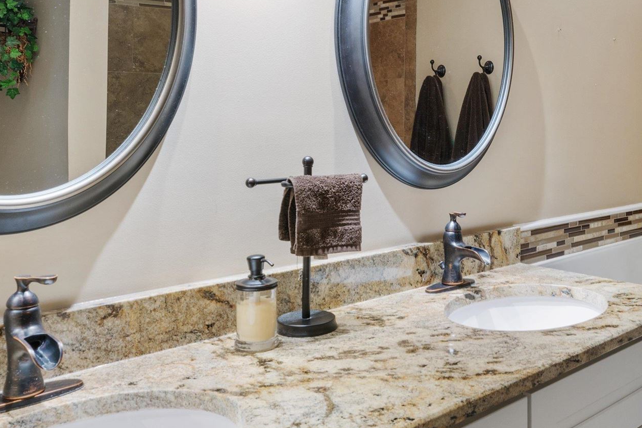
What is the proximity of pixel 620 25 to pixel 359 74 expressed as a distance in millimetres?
1224

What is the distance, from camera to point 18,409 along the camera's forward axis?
1.21m

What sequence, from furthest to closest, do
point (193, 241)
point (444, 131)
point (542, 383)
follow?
1. point (444, 131)
2. point (193, 241)
3. point (542, 383)

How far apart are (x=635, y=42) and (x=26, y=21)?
1.97 meters

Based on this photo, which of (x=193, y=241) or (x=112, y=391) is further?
(x=193, y=241)

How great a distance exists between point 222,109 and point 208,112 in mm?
30

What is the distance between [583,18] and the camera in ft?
7.21

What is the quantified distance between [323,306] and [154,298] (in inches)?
14.7

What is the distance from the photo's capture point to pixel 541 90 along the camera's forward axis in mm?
2103

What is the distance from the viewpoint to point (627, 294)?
1.65 meters

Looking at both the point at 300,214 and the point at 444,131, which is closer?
the point at 300,214

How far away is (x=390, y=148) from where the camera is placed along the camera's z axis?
5.61ft

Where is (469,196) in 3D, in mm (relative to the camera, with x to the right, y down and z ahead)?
(409, -49, 1951)

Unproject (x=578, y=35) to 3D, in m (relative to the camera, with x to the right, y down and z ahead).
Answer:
(0.84, -0.58, 2.19)

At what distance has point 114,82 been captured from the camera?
1356mm

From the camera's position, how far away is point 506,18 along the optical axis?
195 cm

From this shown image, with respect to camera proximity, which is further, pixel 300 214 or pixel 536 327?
pixel 536 327

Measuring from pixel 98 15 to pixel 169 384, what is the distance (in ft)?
2.09

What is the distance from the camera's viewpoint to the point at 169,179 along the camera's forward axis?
1.46 metres

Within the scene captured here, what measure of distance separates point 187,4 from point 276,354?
67 cm

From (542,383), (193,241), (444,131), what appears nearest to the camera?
(542,383)

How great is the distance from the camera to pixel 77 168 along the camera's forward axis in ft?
4.39

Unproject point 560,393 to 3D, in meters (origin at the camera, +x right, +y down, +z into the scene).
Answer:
(0.43, 0.32, 1.29)
